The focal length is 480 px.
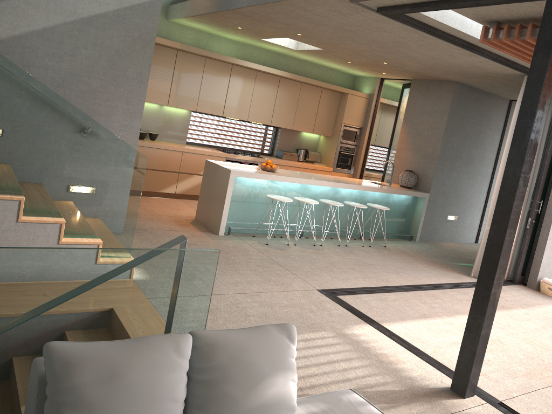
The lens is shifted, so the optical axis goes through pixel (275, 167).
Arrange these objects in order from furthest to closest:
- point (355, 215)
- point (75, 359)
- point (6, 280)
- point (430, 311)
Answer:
point (355, 215) → point (430, 311) → point (6, 280) → point (75, 359)

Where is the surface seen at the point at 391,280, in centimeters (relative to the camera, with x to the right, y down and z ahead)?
(144, 141, 593)

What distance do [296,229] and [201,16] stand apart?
3.45 meters

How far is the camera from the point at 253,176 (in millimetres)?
6499

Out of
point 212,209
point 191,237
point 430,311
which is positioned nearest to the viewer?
point 430,311

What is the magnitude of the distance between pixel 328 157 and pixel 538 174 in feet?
13.5

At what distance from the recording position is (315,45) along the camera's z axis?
7605 millimetres

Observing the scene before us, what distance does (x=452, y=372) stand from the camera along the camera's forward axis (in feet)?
12.2

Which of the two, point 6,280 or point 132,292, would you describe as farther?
point 132,292

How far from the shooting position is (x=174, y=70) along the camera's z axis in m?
7.96

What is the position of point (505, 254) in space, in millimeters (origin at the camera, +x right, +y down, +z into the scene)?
(1588, 603, 3297)

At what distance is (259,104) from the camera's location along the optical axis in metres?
8.96

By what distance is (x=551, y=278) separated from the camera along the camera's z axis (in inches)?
281

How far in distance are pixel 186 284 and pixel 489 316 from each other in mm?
2237

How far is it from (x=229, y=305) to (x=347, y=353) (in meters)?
1.09

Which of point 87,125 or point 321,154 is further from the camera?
point 321,154

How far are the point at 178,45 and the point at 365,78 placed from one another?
4.38 metres

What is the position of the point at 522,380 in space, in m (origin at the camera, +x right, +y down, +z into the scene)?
(2.01, 1.75, 3.89)

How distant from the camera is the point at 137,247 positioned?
523 cm

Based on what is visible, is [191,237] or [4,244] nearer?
[4,244]

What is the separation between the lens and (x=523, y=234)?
714cm

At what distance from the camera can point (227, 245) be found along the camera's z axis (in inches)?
236

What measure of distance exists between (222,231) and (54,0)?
337 cm
